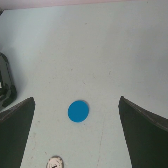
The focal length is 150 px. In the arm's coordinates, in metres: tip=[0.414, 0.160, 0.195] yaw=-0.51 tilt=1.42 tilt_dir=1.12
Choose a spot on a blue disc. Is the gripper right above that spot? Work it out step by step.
Blue disc: pixel (78, 111)
Spot straight below the gripper: (114, 134)
Offset right in the picture ≈ -0.073 m
Offset up in the picture ≈ 0.057 m
Picture right, in the arm's axes = (cos(yaw), sin(yaw)) = (cos(-0.51), sin(-0.51)) = (0.873, -0.488)
Picture up, in the arm's axes = (-sin(yaw), cos(yaw)) = (0.488, 0.873)
Move = offset right × picture right + offset up × picture up = -0.073 × (0.873, -0.488) + 0.057 × (0.488, 0.873) = (-0.036, 0.085) m
Goal = tip + move = (0.414, 0.160) + (-0.036, 0.085) = (0.378, 0.245) m
Length of the move = √((-0.036)² + 0.085²) = 0.092 m
Lined up (within 0.02 m)? 0.092 ≥ 0.02, so no
